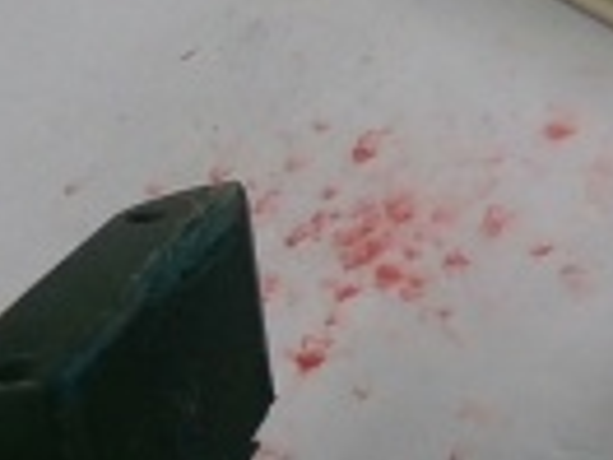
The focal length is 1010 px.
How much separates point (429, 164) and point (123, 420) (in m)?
0.086

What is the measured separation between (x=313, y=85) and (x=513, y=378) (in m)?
0.069

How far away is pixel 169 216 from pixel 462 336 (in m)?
0.052

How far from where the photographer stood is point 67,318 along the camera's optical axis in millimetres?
86

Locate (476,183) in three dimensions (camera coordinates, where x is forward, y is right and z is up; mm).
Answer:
(153, 26, 7)

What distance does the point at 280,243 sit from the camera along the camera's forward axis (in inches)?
6.46

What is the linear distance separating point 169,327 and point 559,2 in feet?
0.331

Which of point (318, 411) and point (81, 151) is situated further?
point (81, 151)

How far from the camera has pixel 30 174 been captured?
7.86 inches

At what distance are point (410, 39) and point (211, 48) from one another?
1.58 inches

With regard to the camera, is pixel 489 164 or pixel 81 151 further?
pixel 81 151

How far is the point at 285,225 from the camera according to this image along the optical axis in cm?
16.6

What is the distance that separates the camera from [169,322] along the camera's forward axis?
0.091 m

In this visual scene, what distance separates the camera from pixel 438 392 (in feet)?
0.449

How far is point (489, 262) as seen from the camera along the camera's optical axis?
5.68 inches

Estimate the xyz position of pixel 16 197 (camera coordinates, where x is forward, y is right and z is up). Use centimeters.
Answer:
(19.8, -4.9, 0.5)

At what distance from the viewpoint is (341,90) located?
176mm

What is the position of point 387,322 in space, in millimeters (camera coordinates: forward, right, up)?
(147, 12, -13)

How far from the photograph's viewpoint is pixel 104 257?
96mm

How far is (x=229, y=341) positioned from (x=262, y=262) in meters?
0.062
